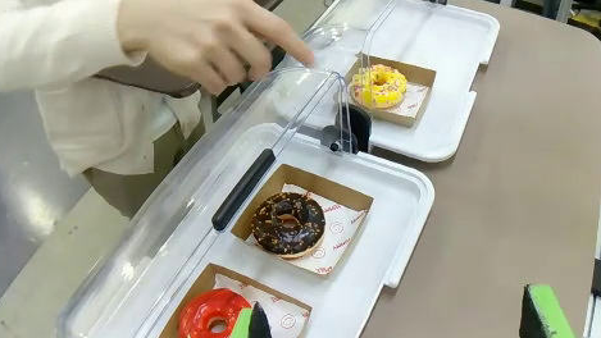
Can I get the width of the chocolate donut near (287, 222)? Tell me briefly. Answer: Measured across, the chocolate donut near (287, 222) comes to 9.1 cm.
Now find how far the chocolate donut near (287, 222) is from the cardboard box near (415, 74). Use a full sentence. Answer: As the crow flies, the cardboard box near (415, 74) to the chocolate donut near (287, 222) is 37.1 cm.
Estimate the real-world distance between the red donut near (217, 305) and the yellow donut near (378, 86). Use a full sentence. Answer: The distance separating the red donut near (217, 305) and the yellow donut near (378, 86) is roughly 43.5 cm.
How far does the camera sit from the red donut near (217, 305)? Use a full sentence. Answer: From where the picture was taken, the red donut near (217, 305) is about 49.4 cm away.
